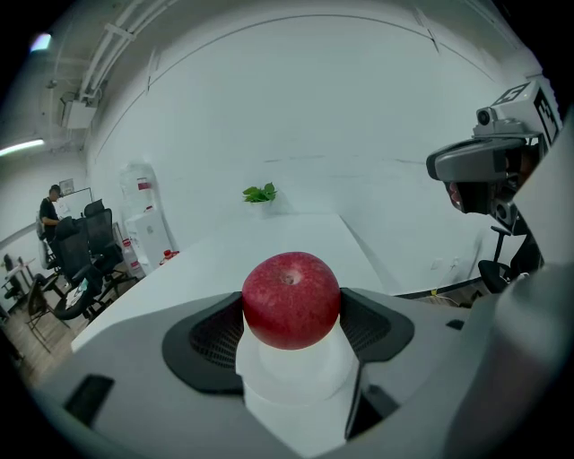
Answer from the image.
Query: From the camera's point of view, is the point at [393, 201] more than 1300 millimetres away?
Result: no
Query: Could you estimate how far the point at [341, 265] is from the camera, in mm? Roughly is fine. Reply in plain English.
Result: Relative to the camera, the point at [341, 265] sits at a depth of 312 millimetres.
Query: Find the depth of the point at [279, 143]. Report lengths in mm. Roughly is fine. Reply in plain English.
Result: The image puts the point at [279, 143] at a depth of 666 millimetres.
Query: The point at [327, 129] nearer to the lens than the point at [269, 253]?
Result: no
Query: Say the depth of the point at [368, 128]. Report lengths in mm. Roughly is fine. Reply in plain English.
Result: Looking through the camera, the point at [368, 128] is about 558 millimetres away.
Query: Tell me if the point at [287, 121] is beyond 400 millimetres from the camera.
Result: yes
